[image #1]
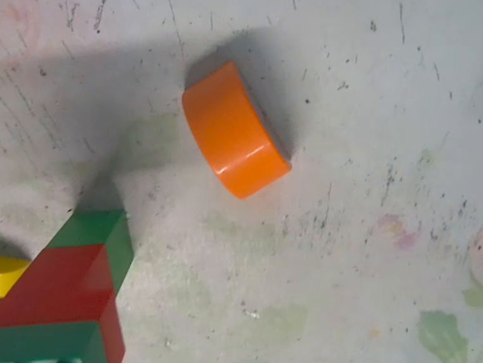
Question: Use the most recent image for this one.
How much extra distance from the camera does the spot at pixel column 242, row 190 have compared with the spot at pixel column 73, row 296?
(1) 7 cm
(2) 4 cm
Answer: (2) 4 cm

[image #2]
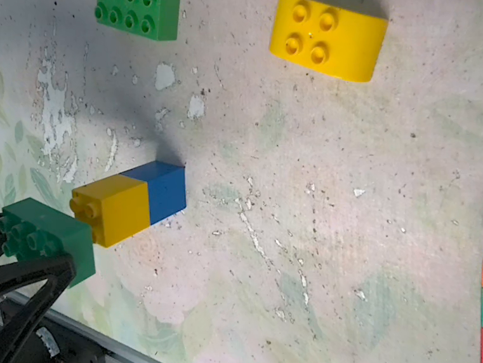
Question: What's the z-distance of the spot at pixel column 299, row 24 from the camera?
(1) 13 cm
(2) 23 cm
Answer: (2) 23 cm

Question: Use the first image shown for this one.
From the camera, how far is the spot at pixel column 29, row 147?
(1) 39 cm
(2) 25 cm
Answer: (2) 25 cm

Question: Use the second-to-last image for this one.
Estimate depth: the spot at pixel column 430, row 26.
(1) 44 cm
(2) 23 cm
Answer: (2) 23 cm

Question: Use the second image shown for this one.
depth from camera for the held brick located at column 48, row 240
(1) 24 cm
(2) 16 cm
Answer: (1) 24 cm

